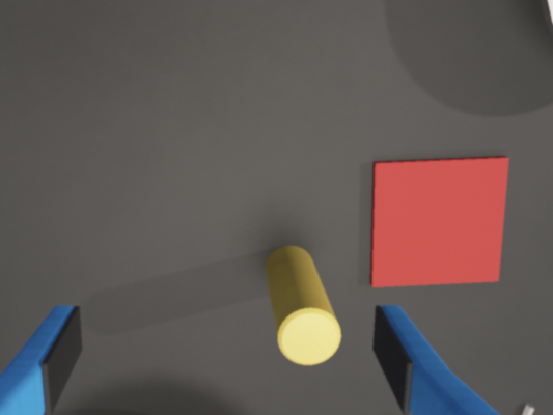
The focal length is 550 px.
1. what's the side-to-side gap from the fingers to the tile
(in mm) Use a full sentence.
The arm's lateral step to align the jaws with the tile is 103 millimeters right.
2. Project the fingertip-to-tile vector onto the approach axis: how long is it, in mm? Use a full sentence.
Ignoring sideways offset, the tile is ahead of the fingertips along the approach axis by 140 millimeters.
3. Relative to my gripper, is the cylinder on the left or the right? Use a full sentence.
To bring the tool in line with the cylinder, nudge it right.
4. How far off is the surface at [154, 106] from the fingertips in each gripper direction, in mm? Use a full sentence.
Expressed in the hand's own frame, the displacement to the surface at [154, 106] is 35 millimeters left, 36 millimeters up and 141 millimeters forward.
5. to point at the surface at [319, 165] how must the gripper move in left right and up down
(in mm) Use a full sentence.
The alignment correction needed for the surface at [319, 165] in the gripper frame is 44 millimeters right and 7 millimeters up.
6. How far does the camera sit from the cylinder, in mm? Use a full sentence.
The camera sees the cylinder at a depth of 217 millimeters.
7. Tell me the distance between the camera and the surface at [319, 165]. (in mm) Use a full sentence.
In this image, the depth of the surface at [319, 165] is roughly 270 millimeters.
